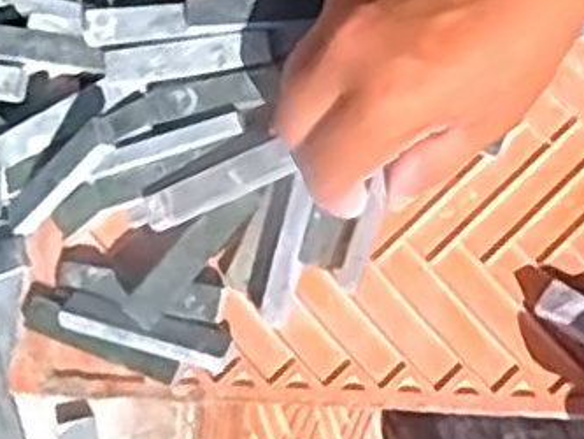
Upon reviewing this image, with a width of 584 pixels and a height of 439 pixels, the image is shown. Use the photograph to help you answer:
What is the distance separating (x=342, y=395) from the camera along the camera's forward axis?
0.398m

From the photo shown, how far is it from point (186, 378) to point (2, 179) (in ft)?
0.356

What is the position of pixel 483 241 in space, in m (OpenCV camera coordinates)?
(0.073, 0.008, 0.394)

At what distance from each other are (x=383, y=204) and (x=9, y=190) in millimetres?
148

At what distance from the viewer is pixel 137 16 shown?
0.410 meters

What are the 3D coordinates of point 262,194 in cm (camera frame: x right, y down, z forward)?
(-1.0, -1.0, 40.0)

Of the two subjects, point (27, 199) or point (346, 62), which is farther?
point (27, 199)

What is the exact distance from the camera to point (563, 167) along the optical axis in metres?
0.391

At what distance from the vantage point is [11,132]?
419 millimetres

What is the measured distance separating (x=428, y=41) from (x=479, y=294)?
0.116 metres

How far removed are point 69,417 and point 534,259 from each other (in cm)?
18.7

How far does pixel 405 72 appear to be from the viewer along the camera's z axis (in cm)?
31.6

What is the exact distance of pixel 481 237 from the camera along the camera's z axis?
39.5 cm

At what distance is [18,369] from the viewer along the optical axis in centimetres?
42.1

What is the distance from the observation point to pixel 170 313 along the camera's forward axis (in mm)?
404

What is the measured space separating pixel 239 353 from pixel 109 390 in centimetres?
5.1

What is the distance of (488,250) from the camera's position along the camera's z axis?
0.393m

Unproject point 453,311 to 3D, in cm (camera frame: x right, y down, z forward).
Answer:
(6.1, 3.4, 39.4)

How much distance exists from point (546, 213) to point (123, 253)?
0.539ft
